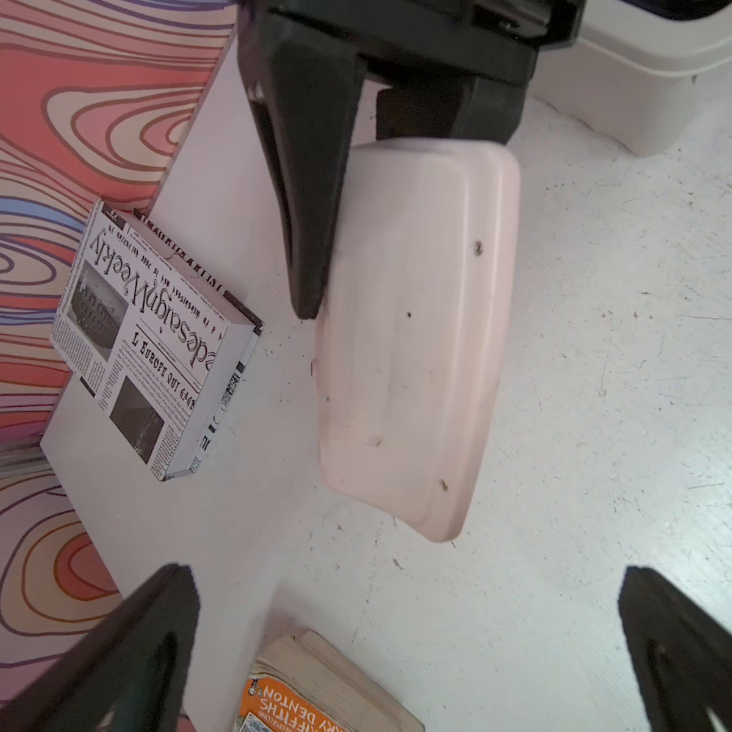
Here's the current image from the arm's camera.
The TCP, moving up or down in the tool frame to center on the smooth pink calculator at x=409, y=341, needs to go 4 centimeters up.
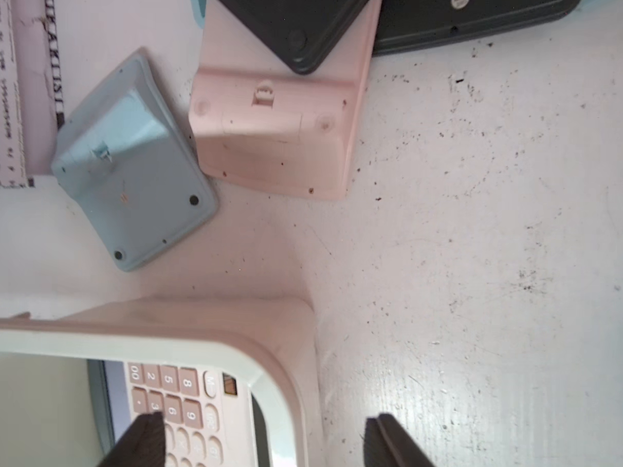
The TCP, moving up or down in the tool frame to center on the blue calculator at x=134, y=166, needs to go 1 centimeter up.
